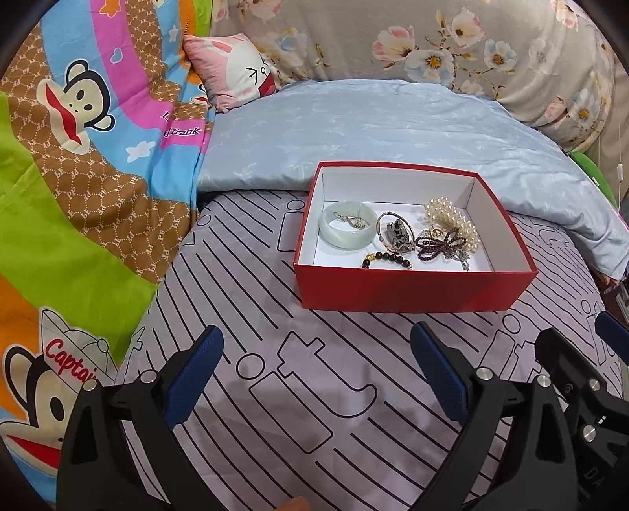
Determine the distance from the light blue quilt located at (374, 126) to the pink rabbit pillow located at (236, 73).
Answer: 0.55 m
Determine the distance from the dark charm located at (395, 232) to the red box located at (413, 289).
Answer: 0.11 m
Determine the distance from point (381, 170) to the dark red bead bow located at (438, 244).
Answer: 0.12 m
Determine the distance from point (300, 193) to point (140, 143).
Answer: 0.34 m
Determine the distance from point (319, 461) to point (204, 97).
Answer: 0.81 m
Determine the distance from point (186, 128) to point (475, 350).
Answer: 0.64 m
